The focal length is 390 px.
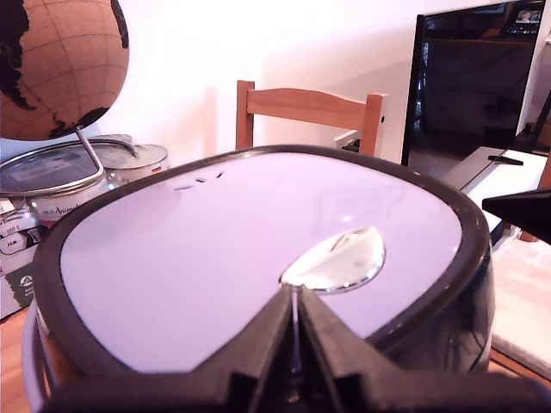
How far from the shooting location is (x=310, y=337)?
0.320 feet

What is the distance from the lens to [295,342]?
4.77 inches

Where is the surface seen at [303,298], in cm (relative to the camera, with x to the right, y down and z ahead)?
(0.7, 2.8, 11.6)

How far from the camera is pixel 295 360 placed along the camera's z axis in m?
0.118

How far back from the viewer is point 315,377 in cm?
9.5

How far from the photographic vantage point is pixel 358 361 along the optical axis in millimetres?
82

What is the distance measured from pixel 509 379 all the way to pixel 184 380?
4.6 centimetres

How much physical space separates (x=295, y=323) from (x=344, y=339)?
0.029 m

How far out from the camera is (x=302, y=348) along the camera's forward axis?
0.373 feet

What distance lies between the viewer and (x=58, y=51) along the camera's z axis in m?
0.427

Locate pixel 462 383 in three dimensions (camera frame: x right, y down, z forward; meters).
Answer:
(0.026, 0.025, 0.055)

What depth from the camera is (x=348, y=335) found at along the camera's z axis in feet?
0.306
